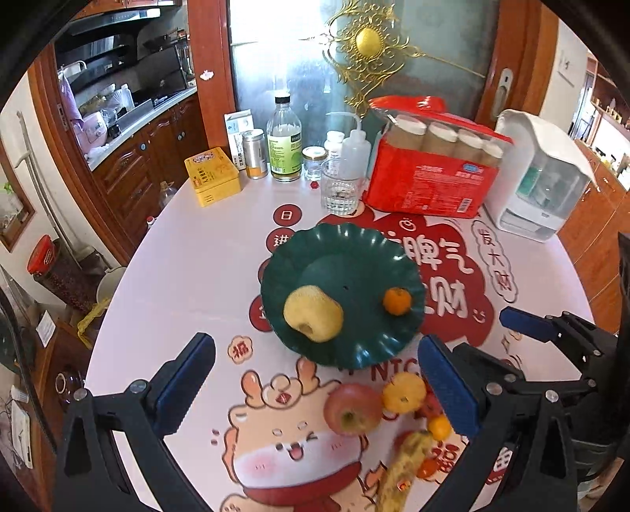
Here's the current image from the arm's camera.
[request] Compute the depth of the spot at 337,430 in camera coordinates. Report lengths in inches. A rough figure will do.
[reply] The spot at 337,430 sits about 8 inches away.
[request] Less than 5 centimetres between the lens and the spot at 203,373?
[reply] No
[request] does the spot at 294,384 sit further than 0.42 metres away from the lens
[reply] No
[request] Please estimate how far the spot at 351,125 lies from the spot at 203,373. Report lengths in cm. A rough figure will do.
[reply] ~57 centimetres
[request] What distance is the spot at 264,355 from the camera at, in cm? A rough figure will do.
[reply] About 30 centimetres.
